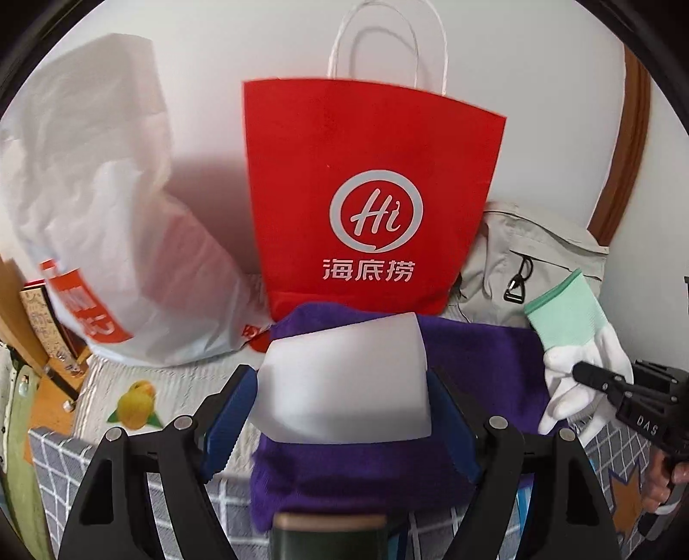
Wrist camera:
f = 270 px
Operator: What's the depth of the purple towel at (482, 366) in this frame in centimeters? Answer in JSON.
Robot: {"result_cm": 29.0}
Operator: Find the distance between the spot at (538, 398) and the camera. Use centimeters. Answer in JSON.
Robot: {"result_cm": 25.0}
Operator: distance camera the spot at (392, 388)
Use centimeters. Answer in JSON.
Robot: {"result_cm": 9.3}
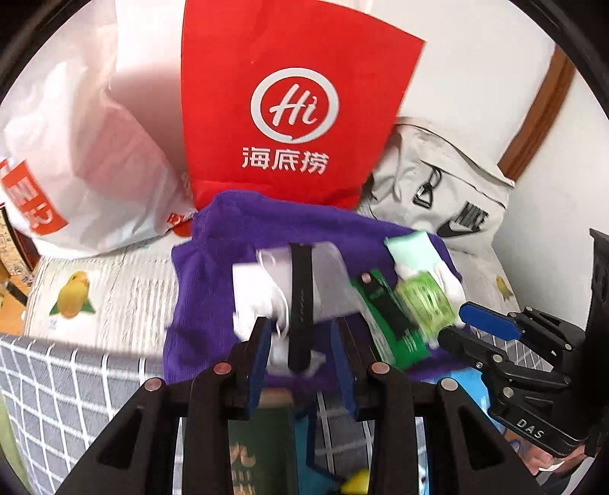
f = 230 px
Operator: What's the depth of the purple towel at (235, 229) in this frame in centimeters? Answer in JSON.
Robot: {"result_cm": 25.9}
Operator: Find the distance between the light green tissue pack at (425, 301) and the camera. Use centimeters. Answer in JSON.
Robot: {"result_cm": 23.5}
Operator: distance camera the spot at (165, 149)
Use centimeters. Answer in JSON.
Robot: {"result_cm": 24.1}
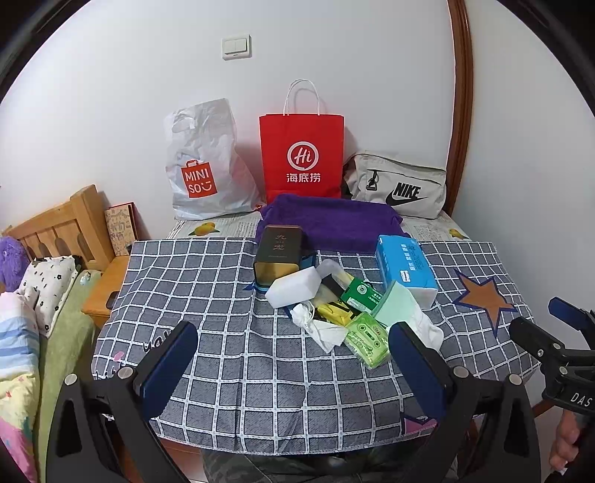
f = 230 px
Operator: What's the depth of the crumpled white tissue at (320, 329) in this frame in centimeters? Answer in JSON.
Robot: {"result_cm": 31.9}
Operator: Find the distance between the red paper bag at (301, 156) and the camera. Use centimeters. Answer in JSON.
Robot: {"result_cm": 58.5}
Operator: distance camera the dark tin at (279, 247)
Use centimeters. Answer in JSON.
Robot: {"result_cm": 40.9}
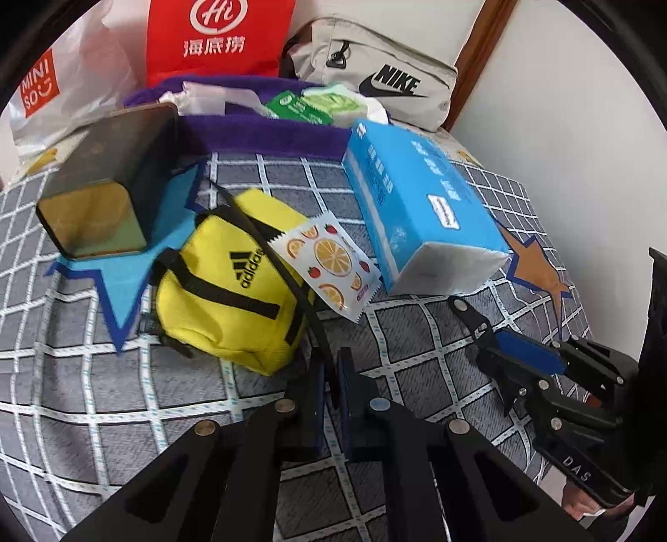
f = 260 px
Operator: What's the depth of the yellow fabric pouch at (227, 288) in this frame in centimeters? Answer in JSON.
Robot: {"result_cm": 11.5}
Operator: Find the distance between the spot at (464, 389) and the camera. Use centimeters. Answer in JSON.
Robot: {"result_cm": 14.5}
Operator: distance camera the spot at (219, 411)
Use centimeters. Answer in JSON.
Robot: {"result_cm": 10.3}
